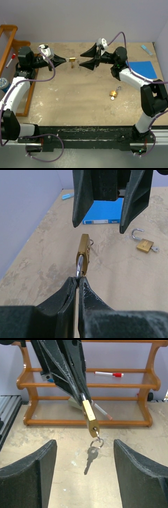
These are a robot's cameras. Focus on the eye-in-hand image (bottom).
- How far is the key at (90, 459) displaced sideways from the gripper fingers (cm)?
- right 1.2 cm
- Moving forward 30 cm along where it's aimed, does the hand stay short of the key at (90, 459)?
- no
